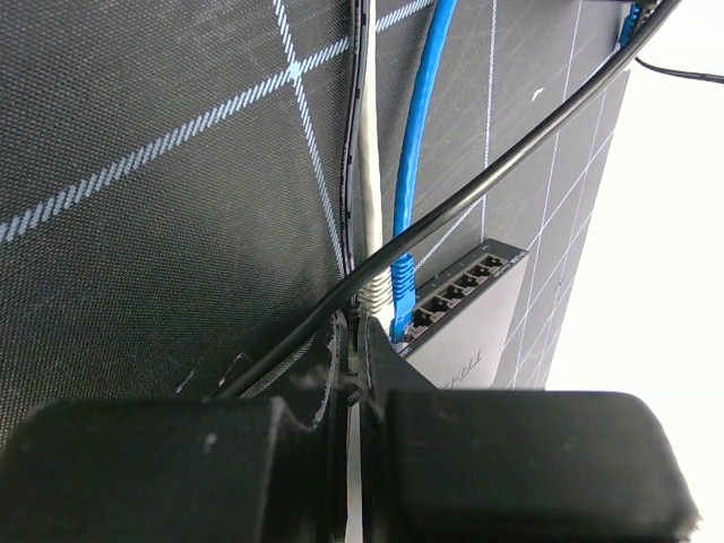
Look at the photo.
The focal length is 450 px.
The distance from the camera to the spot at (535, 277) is 0.406 m.
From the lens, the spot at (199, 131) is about 0.095 m away.
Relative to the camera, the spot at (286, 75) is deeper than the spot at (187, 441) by 0.076 m.
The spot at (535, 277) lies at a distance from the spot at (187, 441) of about 0.411 m.
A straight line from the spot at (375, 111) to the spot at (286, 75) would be 0.032 m long.
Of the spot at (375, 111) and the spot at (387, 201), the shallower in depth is the spot at (375, 111).
